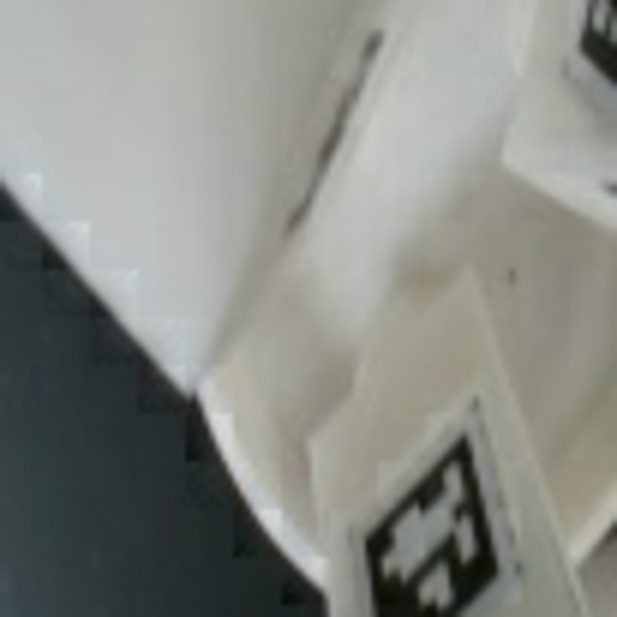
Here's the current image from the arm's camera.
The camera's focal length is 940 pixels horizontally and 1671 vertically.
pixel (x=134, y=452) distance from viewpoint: 21.0 centimeters.
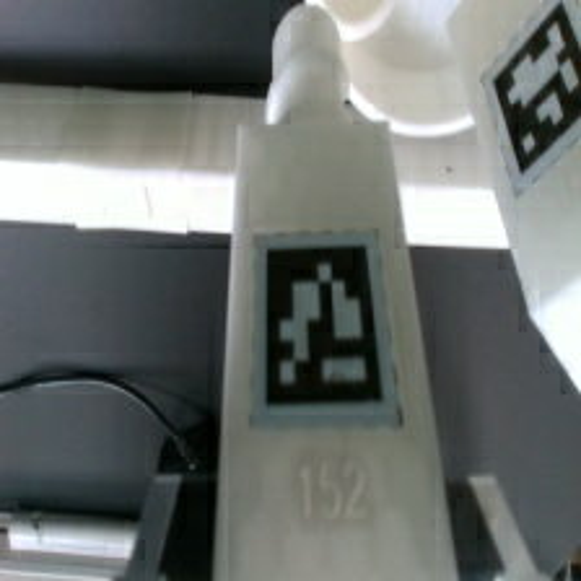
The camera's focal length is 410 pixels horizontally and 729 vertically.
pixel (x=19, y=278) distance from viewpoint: 25.2 centimeters.
